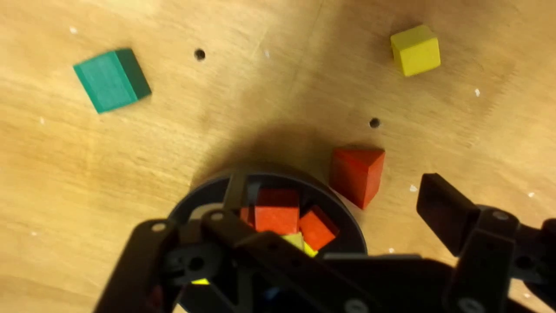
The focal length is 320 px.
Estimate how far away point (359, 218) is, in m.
0.316
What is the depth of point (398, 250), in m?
0.329
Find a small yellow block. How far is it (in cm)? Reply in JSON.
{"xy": [417, 51], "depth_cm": 23.6}
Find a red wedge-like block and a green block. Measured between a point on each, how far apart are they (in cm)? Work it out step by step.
Red wedge-like block: pixel (357, 176), depth ≈ 26.0 cm
Green block: pixel (109, 82), depth ≈ 24.6 cm
Offset across the image ≈ 20.9 cm
Depth offset = 26.0 - 24.6 = 1.4 cm
Straight-line distance = √(offset across the image² + depth offset²) = √(20.9² + 1.4²) = 20.9 cm
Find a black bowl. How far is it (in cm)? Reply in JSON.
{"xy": [355, 228], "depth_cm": 25.9}
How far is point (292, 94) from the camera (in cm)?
27.3
